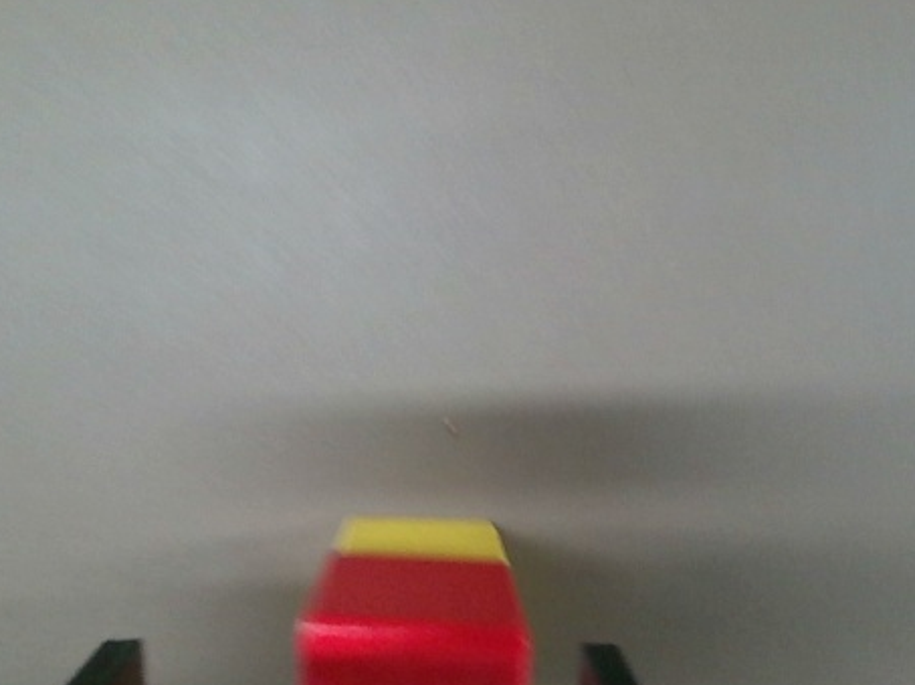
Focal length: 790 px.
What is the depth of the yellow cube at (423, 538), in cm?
23.3
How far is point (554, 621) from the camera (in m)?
0.249
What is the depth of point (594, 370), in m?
0.241
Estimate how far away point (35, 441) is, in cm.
25.1
